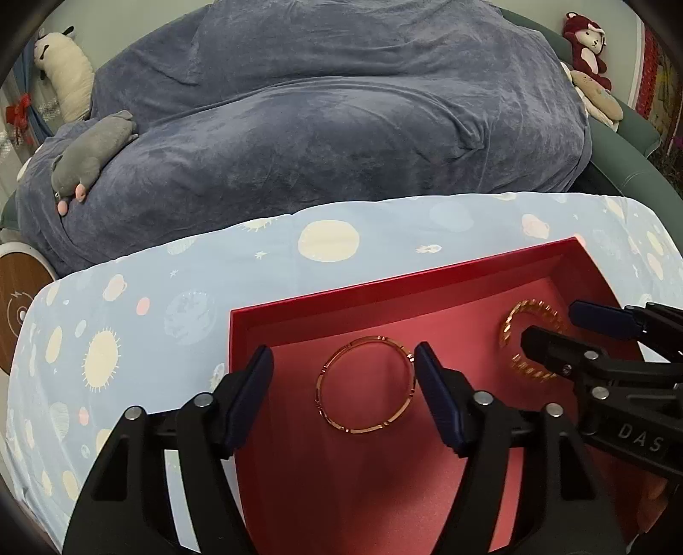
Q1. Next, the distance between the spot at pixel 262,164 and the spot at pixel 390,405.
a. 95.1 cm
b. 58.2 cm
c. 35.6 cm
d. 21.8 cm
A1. b.

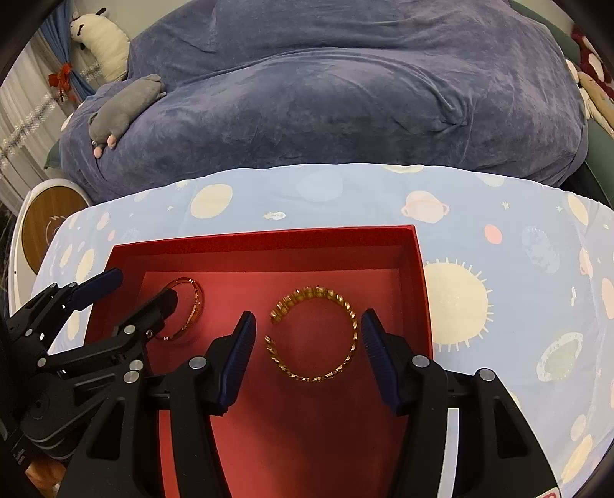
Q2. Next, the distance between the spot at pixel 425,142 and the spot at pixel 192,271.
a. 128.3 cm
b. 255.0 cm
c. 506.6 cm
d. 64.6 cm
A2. d.

